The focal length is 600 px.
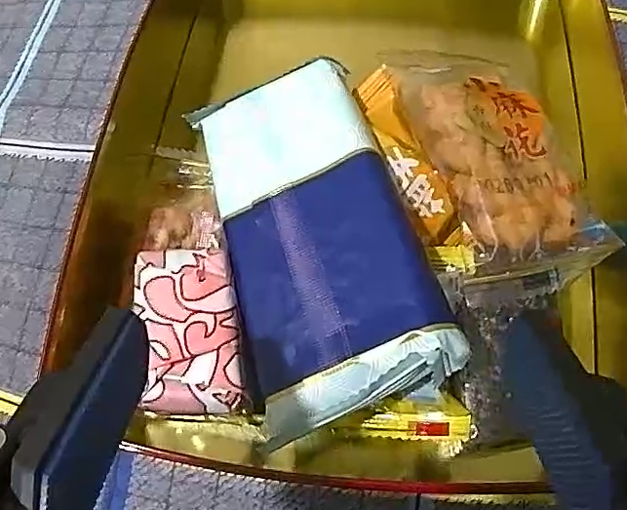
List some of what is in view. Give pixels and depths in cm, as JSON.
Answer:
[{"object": "gold tin", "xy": [174, 44], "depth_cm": 23.4}, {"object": "blue packet", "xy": [329, 257], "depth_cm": 16.7}]

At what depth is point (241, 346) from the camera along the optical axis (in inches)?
6.57

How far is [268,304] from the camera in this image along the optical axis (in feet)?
0.550

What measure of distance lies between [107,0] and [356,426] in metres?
0.238

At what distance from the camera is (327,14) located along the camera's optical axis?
26.3 centimetres

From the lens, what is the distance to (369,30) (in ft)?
0.847

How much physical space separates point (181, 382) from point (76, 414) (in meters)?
0.080

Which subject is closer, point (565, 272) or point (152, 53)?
point (565, 272)

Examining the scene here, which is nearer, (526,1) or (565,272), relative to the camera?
(565,272)

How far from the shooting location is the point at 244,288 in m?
0.172

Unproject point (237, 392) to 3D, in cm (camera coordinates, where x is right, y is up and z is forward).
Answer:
(-2.1, -3.9, 16.3)

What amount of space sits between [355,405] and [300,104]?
99 millimetres

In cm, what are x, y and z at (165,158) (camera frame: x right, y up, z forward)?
(-5.8, 3.7, 22.9)

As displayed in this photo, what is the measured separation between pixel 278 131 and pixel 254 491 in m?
0.121

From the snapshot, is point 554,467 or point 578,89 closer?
point 554,467

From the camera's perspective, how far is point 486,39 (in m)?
0.254

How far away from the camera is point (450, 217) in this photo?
0.185 metres

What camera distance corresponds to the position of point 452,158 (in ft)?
0.581
